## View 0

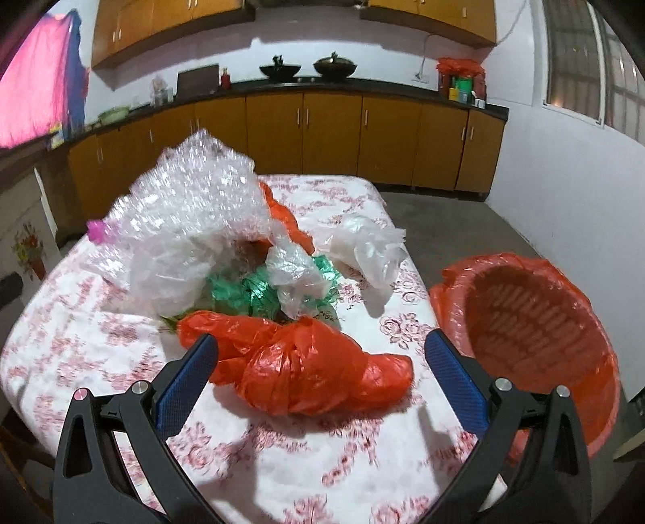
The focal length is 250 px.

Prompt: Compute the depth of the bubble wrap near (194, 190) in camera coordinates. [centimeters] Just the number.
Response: 18.1

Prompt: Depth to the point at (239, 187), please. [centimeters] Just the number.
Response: 18.9

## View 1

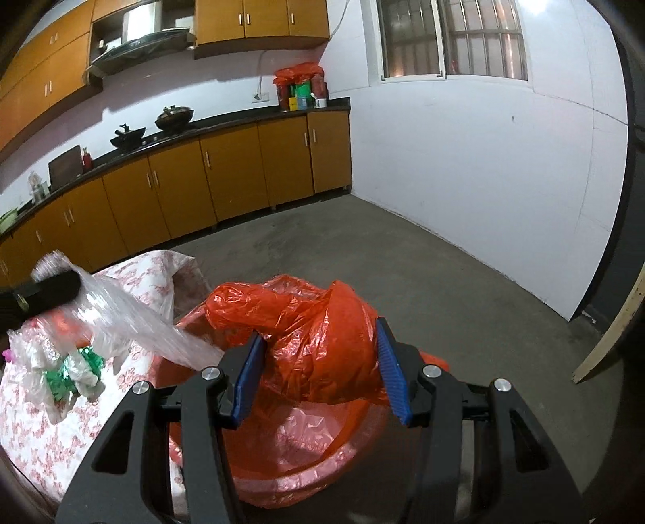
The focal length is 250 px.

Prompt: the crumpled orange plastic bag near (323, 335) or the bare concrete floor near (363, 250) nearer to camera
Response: crumpled orange plastic bag

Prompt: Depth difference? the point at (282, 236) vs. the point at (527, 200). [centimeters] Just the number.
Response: 75.2

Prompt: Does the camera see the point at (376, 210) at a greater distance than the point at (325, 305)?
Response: Yep.

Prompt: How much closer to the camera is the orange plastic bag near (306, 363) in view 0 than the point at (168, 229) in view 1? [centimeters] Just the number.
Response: 140.4

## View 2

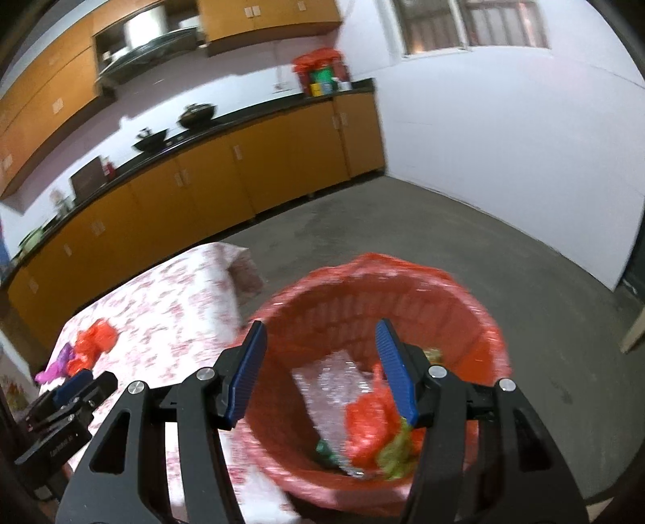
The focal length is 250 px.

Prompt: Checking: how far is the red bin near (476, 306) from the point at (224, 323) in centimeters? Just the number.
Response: 31.7

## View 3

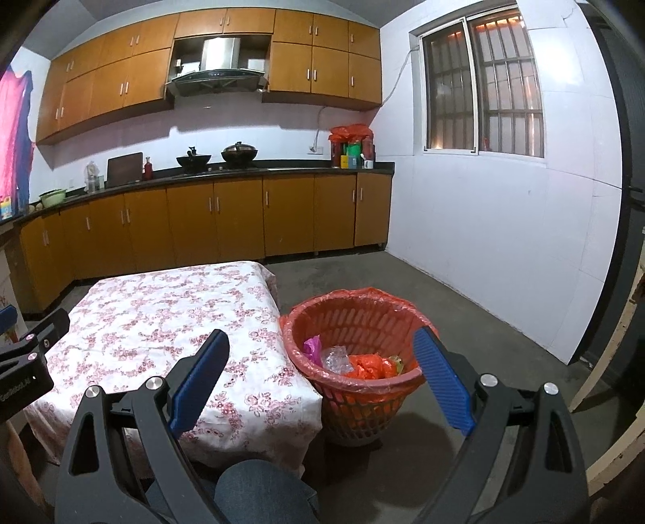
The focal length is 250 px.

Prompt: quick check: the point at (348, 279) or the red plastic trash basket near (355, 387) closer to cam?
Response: red plastic trash basket near (355, 387)

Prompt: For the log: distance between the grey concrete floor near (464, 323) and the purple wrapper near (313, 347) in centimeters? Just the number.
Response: 121.1

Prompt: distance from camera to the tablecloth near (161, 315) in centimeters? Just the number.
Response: 43.7

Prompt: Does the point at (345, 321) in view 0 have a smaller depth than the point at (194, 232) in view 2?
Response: Yep.

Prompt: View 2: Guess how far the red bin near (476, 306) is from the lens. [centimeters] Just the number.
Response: 23.2

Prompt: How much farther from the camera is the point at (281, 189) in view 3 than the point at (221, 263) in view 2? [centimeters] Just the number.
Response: 136.5

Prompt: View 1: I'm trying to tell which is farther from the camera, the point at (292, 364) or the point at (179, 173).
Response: point at (179, 173)

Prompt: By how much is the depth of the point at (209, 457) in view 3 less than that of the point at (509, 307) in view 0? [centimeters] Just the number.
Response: 5.9

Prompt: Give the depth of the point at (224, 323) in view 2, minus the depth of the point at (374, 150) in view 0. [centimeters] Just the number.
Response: -122.4

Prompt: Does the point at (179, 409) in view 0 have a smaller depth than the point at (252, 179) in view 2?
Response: Yep.

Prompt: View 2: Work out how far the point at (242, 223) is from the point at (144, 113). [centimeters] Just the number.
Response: 136.1

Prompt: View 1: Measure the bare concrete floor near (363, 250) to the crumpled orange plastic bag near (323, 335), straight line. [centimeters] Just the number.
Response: 129.3

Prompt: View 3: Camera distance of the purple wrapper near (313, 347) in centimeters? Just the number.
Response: 39.5

